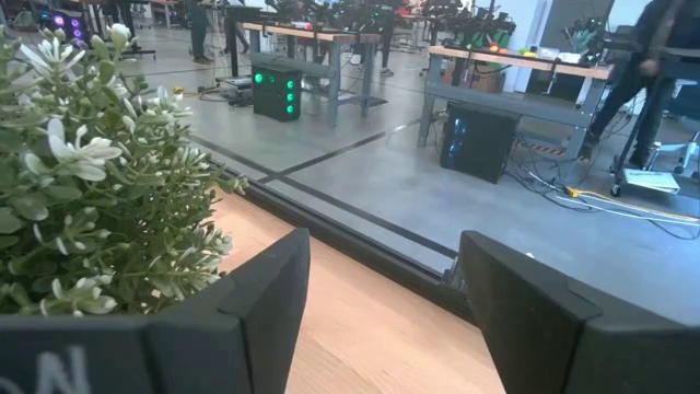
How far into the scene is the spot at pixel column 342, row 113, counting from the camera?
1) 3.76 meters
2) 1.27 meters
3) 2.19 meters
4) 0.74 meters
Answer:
1)
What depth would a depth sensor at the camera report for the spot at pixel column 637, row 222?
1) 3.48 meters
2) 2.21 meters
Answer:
2)
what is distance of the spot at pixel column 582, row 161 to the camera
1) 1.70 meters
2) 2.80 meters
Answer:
2)
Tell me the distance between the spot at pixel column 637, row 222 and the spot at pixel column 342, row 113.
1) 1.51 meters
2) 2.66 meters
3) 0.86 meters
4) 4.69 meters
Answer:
2)
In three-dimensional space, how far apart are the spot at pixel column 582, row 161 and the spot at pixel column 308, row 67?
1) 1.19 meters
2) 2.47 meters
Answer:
2)
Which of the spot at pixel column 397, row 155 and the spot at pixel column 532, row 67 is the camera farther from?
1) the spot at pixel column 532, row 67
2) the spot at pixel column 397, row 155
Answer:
2)
